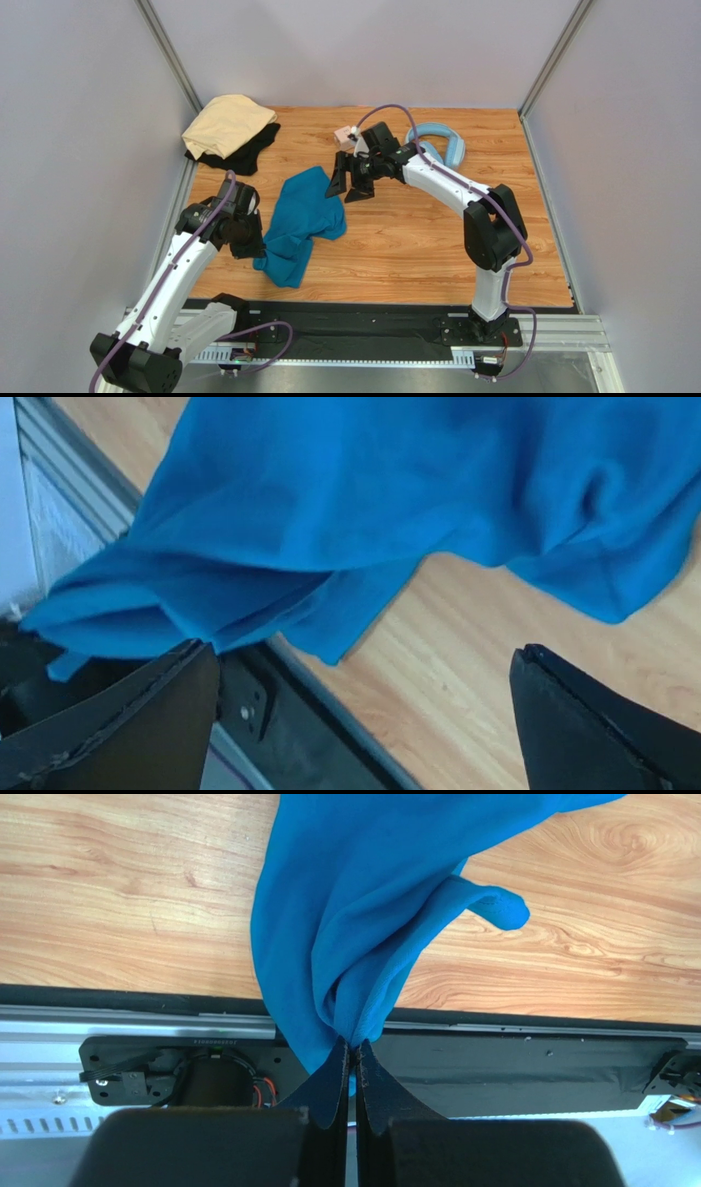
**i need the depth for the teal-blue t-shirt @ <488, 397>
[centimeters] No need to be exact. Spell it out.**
Twenty-five centimetres.

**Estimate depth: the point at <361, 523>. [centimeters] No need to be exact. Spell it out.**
Twenty-eight centimetres.

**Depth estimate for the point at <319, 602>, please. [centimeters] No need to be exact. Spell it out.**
Thirty-six centimetres.

